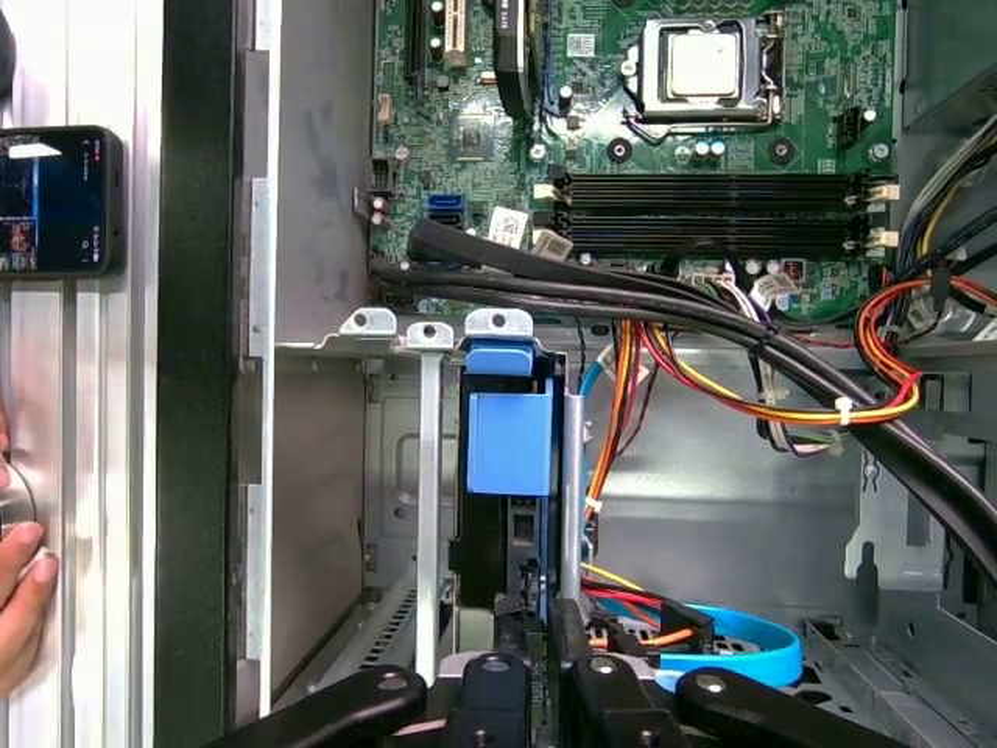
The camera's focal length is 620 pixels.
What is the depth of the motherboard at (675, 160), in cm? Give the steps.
Physical span ≈ 24.3 cm
Edges: (373, 160), (891, 160)
Apparent span = 891 - 373 = 518 px
Distance from the camera = focal length · physical span / apparent span = 620 · 24.3 / 518 = 29.1 cm
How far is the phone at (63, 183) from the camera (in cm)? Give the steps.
Physical span ≈ 7.9 cm
Edges: (63, 127), (63, 276)
Apparent span = 276 - 127 = 149 px
Distance from the camera = focal length · physical span / apparent span = 620 · 7.9 / 149 = 32.9 cm
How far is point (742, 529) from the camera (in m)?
0.307
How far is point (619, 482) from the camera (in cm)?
31.2
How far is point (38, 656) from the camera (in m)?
0.340
